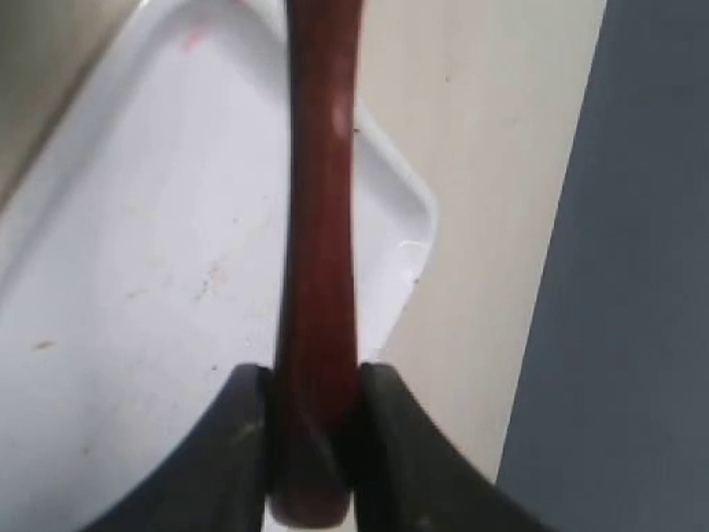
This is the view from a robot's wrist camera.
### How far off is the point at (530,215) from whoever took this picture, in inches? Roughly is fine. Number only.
17

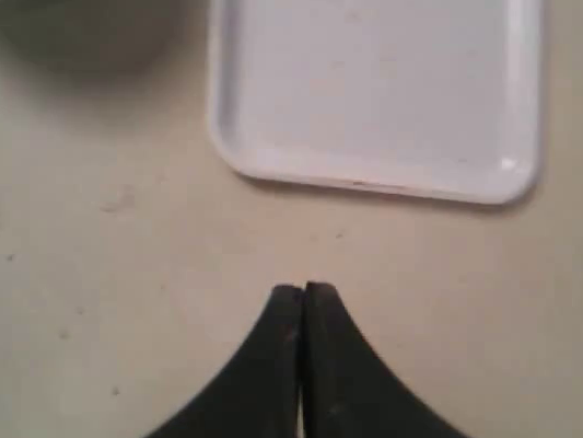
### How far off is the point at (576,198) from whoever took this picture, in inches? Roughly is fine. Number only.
13

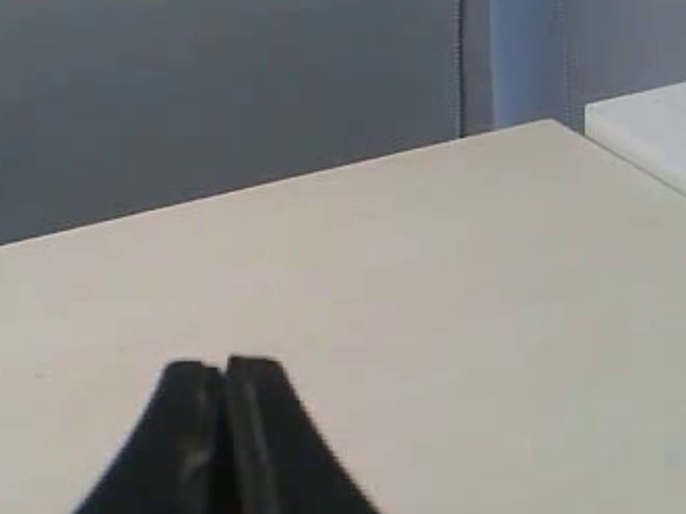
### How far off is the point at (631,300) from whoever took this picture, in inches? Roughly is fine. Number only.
22

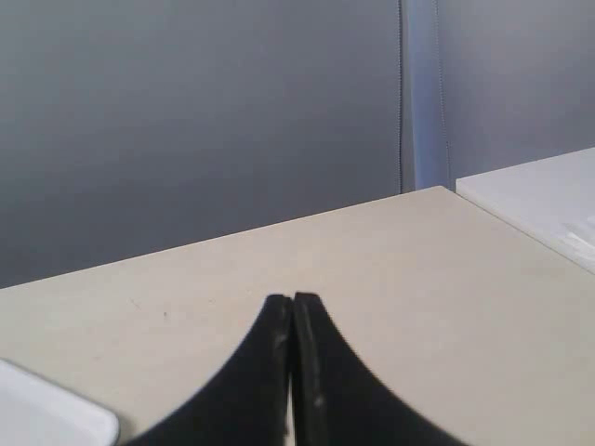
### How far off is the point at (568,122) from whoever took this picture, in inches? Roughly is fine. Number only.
31

